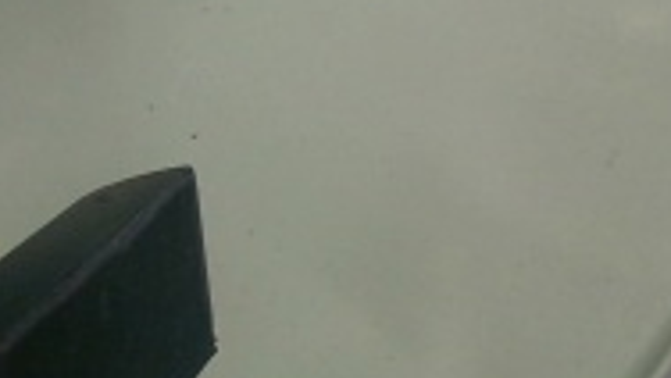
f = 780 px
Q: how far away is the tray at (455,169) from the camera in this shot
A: The tray at (455,169) sits about 21.6 cm away.
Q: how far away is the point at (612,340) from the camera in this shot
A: The point at (612,340) sits about 17.8 cm away.
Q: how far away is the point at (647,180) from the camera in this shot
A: The point at (647,180) sits about 19.5 cm away.
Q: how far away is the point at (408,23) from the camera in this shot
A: The point at (408,23) sits about 25.0 cm away.
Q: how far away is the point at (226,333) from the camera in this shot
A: The point at (226,333) sits about 21.2 cm away.
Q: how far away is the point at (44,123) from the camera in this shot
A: The point at (44,123) sits about 27.3 cm away.
